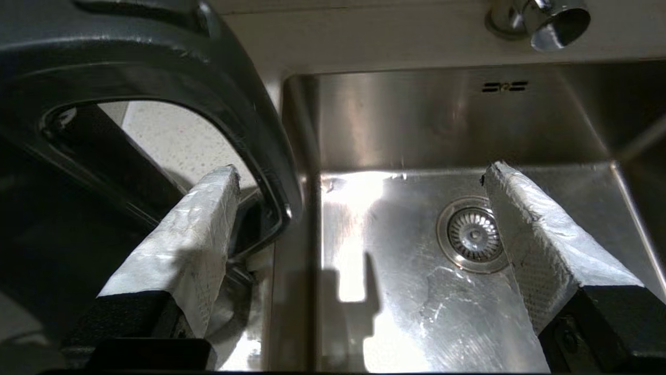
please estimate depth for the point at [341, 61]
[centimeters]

approx. 36.6 cm

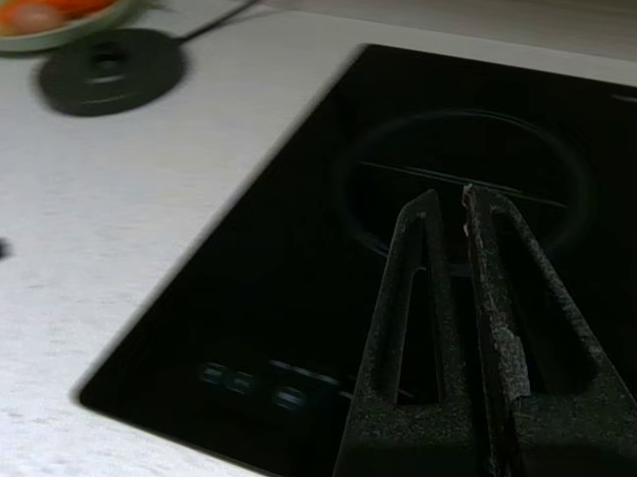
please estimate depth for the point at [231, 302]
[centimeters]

approx. 42.0 cm

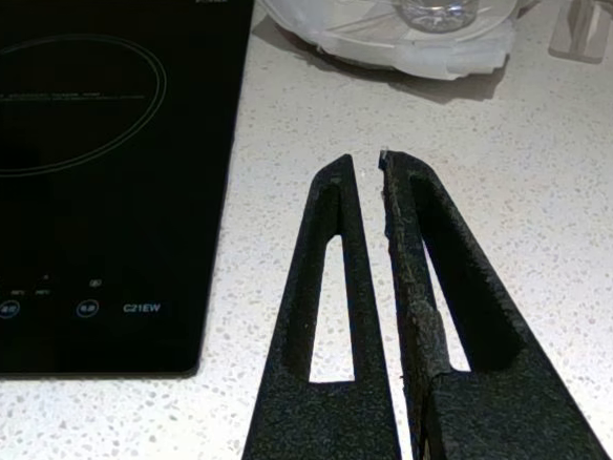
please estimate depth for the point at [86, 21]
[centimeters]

approx. 61.9 cm

